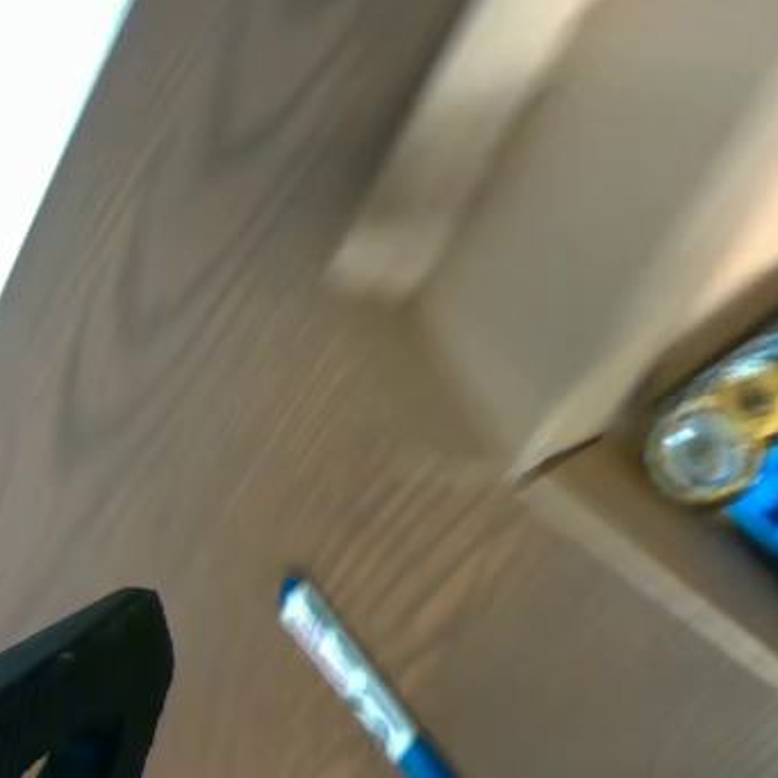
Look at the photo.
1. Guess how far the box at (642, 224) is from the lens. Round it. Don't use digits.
Twenty-three centimetres
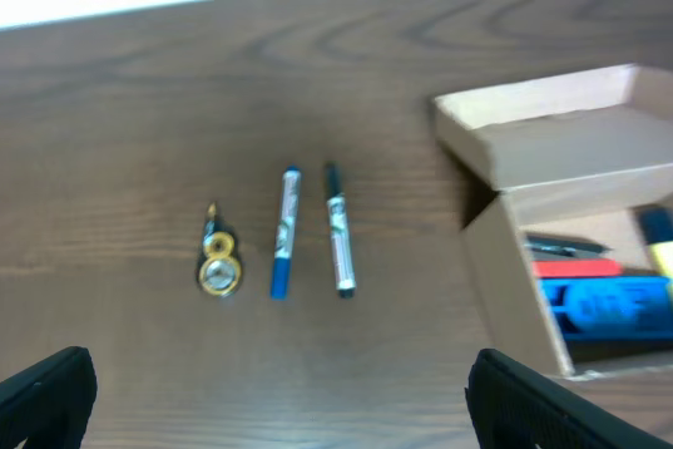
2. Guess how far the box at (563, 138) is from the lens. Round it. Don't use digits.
Thirty-seven centimetres
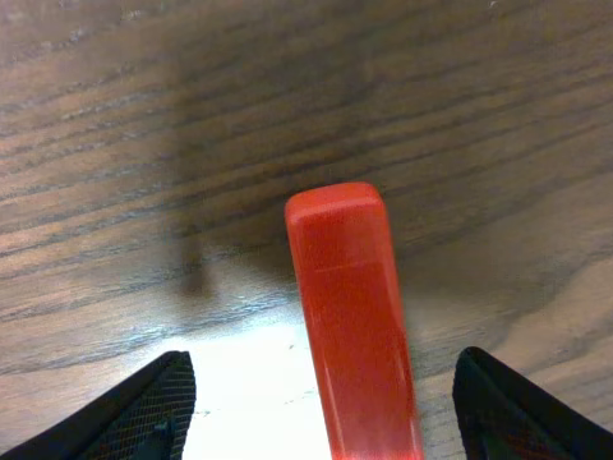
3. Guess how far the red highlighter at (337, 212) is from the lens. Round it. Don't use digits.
Eight centimetres
